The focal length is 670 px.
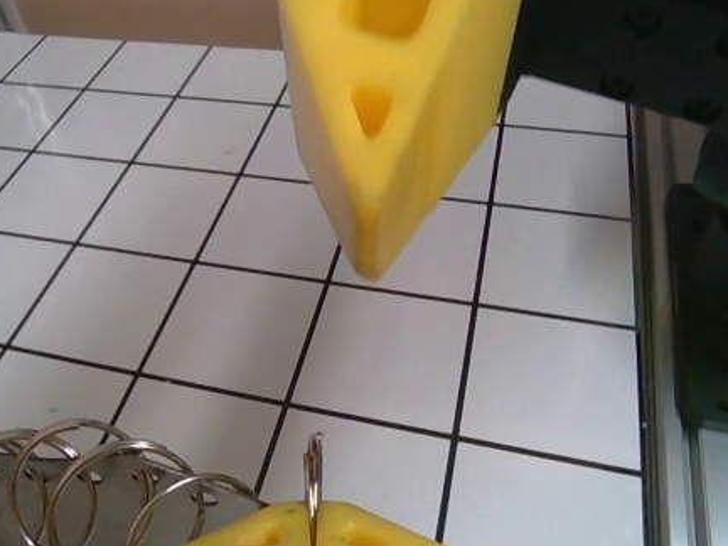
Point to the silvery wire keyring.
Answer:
[49,494]

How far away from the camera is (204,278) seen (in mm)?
466

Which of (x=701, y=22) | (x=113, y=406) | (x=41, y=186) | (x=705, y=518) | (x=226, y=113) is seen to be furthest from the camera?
(x=226, y=113)

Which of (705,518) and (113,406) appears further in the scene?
(113,406)

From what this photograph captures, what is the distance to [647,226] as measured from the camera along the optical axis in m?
0.491

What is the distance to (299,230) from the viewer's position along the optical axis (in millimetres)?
498

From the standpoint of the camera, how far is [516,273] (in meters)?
0.463

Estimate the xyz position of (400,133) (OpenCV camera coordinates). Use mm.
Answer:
(4, -16, 76)

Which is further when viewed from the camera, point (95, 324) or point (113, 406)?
point (95, 324)

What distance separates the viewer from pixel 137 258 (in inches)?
18.93

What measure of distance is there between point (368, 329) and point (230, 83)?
1.068ft

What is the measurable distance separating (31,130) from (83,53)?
0.449ft

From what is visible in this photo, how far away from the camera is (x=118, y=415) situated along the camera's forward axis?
392 millimetres

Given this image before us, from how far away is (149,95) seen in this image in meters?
0.628

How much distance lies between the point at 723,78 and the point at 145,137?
20.91 inches

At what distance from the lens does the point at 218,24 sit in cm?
73.3

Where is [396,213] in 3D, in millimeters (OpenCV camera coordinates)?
(4, -7, 83)

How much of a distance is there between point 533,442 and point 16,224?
1.367 ft
